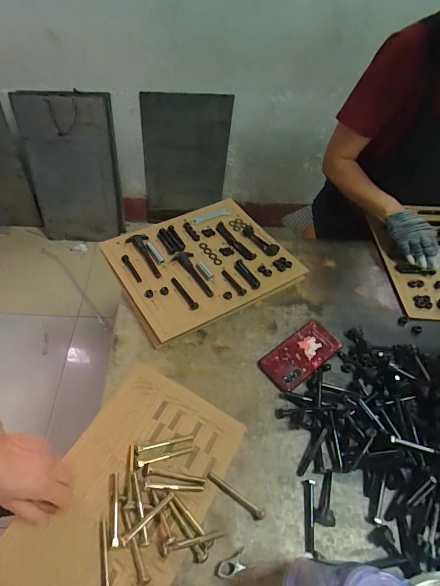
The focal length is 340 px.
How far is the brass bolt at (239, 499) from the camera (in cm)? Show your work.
Edge pixels: (210, 472), (263, 519)
Actual size across the line of sight ≈ 10.9 cm
Size in pixels = sqrt((263 - 210)^2 + (519 - 472)^2) = 71 px
Depth = focal length * actual size / size in pixels = 340 * 10.9 / 71 = 52.2 cm
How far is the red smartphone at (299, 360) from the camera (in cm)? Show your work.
Edge pixels: (269, 380), (330, 332)
Actual size across the line of sight ≈ 15.2 cm
Size in pixels = sqrt((330 - 269)^2 + (380 - 332)^2) = 78 px
Depth = focal length * actual size / size in pixels = 340 * 15.2 / 78 = 66.3 cm
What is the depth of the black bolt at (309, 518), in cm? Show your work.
Edge pixels: (308, 479), (309, 554)
Actual size across the line of sight ≈ 11.3 cm
Size in pixels = sqrt((309 - 308)^2 + (554 - 479)^2) = 75 px
Depth = focal length * actual size / size in pixels = 340 * 11.3 / 75 = 51.2 cm
